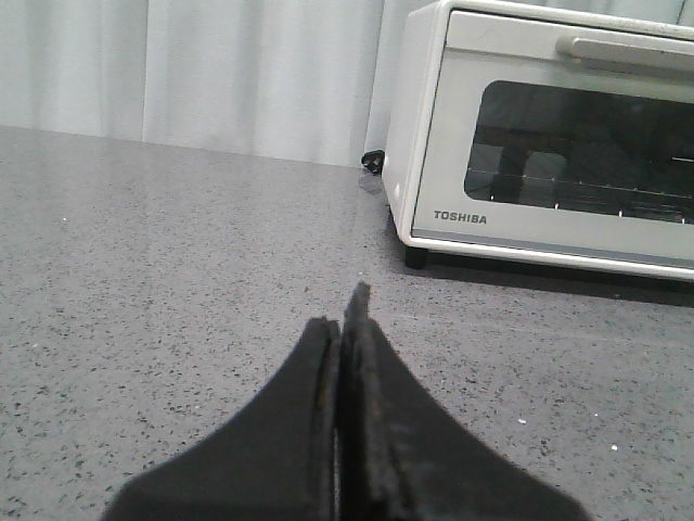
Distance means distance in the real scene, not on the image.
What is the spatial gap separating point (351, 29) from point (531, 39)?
0.408 m

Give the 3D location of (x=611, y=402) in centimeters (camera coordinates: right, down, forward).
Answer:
(14.5, 9.1, 29.5)

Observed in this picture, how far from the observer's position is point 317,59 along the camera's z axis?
732 mm

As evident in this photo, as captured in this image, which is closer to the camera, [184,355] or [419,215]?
[184,355]

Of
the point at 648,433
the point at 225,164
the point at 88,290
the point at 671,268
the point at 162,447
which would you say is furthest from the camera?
the point at 225,164

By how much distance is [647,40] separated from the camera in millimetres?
350

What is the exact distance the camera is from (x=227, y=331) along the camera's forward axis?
0.315 metres

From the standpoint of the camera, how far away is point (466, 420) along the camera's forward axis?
0.867 feet

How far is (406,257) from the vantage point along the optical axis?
439 millimetres

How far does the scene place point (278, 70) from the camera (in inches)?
28.95

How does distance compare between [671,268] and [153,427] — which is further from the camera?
[671,268]

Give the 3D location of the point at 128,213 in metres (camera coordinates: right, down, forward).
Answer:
(-0.200, -0.021, 0.487)

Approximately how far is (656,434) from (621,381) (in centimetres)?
4.7

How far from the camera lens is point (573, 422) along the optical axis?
0.273 m

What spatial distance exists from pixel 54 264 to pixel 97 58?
0.451 metres

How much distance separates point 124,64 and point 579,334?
0.654 metres

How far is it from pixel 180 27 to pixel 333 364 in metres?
0.704

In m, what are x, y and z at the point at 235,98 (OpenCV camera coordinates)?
(-0.157, -0.193, 0.747)

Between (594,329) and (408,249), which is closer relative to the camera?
(594,329)

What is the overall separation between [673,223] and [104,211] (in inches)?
18.71

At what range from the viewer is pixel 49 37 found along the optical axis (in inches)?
27.76

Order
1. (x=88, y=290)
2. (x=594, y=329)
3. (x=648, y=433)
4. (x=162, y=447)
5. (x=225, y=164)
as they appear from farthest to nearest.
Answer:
(x=225, y=164), (x=594, y=329), (x=88, y=290), (x=648, y=433), (x=162, y=447)

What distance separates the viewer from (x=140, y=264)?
1.275 ft
